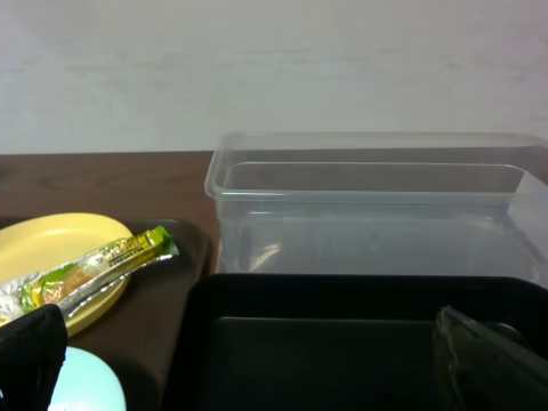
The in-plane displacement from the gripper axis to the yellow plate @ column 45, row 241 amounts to 21.9 cm left and 13.4 cm down.
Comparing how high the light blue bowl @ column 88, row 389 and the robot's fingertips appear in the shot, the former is lower.
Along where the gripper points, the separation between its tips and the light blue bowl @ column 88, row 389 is 8.7 cm.
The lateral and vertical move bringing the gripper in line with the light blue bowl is 9.6 cm left and 12.8 cm down.
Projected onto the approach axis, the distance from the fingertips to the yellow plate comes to 27.7 cm.
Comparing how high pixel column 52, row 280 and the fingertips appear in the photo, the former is higher.
